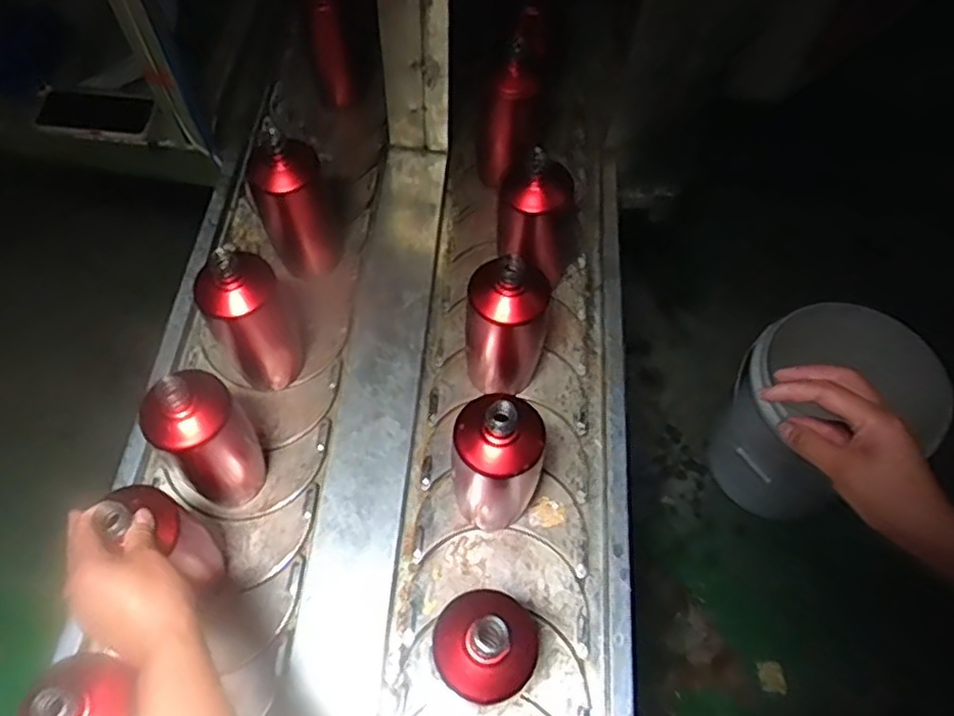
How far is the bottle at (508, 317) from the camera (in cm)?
75.4
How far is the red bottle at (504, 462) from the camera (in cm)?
67.3
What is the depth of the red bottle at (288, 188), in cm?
83.2
